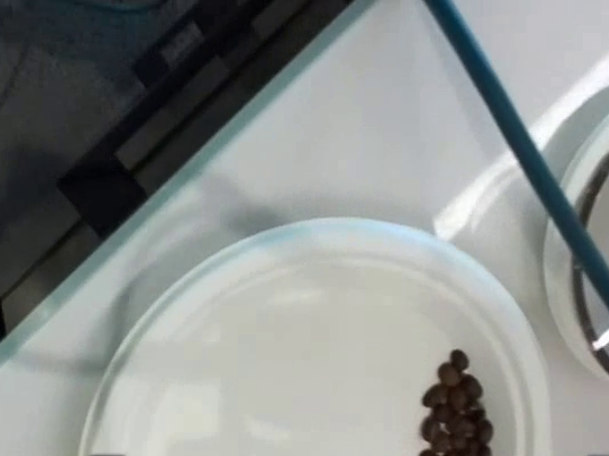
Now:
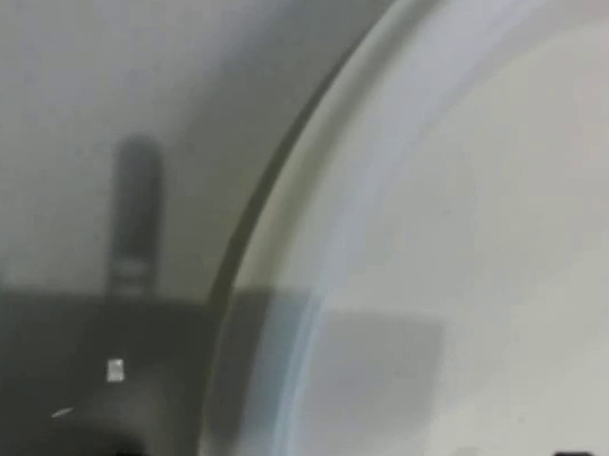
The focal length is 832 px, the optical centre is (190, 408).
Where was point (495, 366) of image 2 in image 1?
out of view
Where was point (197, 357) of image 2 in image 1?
out of view
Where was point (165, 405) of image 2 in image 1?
out of view
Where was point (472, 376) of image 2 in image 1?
out of view
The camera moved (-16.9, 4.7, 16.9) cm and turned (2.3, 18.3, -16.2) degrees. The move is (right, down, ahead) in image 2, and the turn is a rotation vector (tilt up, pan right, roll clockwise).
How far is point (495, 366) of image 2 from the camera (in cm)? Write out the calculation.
Same point in image 1: out of view, so can't triangulate
Depth by eye ≈ 19.3 cm
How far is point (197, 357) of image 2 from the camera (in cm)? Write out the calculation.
Same point in image 1: out of view, so can't triangulate
Depth by eye ≈ 15.8 cm
